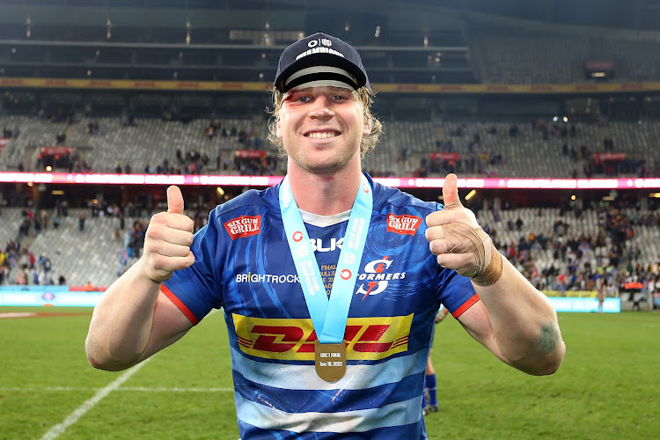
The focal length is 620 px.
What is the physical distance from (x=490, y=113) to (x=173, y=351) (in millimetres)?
41456

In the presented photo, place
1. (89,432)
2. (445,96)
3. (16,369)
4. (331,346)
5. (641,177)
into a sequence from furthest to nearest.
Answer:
1. (445,96)
2. (641,177)
3. (16,369)
4. (89,432)
5. (331,346)

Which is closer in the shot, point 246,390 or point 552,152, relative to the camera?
point 246,390

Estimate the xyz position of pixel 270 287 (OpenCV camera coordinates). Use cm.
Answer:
(-23, 27, 244)

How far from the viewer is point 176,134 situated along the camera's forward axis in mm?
45438

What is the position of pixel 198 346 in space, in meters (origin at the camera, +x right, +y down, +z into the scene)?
(-2.75, 2.64, 12.93)

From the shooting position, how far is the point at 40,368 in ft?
32.9

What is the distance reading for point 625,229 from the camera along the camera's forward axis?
3509 centimetres

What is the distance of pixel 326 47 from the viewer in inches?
98.1

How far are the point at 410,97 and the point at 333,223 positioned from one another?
157 ft

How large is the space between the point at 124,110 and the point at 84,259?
19.0 metres

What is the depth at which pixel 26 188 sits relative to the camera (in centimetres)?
4000

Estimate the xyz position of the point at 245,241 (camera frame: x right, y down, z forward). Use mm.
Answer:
(-348, 88, 2531)

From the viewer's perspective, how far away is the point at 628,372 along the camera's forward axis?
10.1 meters

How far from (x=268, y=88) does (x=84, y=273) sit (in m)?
30.9

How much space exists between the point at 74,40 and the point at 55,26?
2179 mm

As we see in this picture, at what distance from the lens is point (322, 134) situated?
2.44 m

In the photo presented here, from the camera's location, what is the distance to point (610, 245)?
3406cm

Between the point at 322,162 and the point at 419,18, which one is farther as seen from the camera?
the point at 419,18

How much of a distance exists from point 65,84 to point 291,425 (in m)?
49.4

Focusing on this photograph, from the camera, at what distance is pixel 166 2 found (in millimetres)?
50156

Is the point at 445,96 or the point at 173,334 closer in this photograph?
the point at 173,334

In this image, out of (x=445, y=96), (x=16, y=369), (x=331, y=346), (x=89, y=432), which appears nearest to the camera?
(x=331, y=346)
